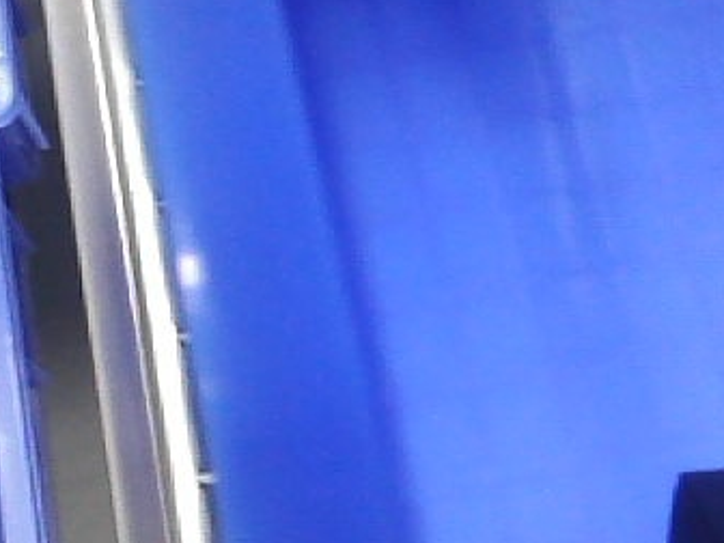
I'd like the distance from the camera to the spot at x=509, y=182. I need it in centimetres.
27.6 cm

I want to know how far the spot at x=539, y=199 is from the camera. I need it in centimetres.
27.5 cm

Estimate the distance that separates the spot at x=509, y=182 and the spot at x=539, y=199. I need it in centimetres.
0.9 cm

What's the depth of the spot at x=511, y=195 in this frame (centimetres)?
27.5 cm

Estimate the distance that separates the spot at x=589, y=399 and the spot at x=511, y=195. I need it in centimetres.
5.4 cm

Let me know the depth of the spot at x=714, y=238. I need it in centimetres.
27.5 cm

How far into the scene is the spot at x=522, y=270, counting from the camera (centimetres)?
27.1 cm

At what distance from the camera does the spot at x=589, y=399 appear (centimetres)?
26.4 cm

